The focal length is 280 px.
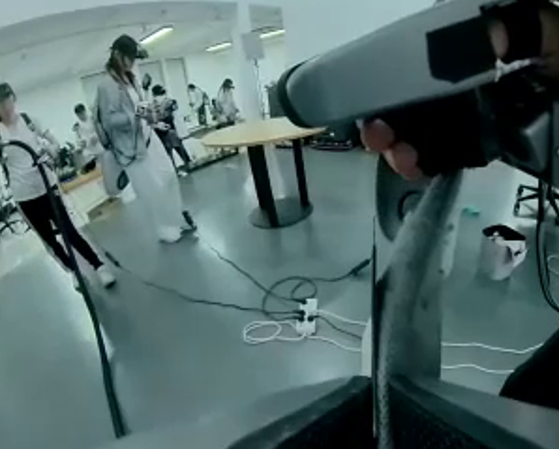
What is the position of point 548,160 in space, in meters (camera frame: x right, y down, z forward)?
(0.164, -0.045, 0.123)

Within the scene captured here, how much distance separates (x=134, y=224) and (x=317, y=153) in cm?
273.7

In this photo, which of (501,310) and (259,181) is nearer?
(501,310)

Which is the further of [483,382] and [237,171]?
[237,171]

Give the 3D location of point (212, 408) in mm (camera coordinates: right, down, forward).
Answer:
(-323, 756, 1111)

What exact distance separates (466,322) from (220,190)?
9.948 feet

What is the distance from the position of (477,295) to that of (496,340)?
33.3 centimetres

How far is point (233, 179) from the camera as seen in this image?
387.7 cm

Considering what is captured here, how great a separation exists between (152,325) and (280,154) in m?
3.53

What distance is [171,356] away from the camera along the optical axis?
1.43m

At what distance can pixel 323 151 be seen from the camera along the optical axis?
14.636 ft

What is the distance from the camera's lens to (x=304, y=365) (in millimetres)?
1198

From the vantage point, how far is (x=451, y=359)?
995 mm

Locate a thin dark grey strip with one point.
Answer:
[411, 297]

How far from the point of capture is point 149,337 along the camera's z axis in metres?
1.59

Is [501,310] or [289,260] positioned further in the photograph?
[289,260]

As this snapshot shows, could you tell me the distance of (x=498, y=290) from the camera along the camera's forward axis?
49.10 inches

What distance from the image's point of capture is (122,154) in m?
2.15
